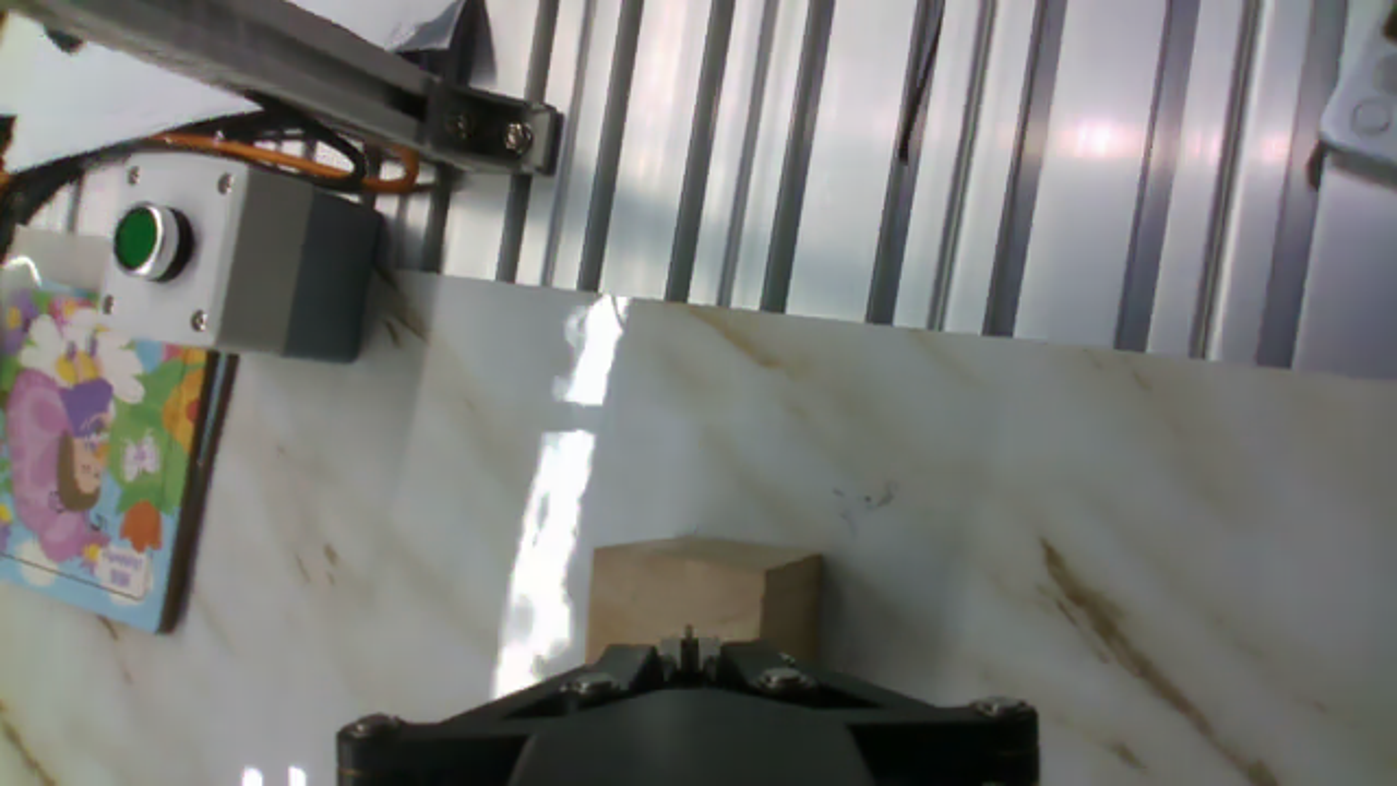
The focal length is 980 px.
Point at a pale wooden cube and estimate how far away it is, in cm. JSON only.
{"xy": [730, 588], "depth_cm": 29.5}
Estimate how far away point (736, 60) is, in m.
0.377
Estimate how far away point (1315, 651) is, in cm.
28.8
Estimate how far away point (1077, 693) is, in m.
0.312
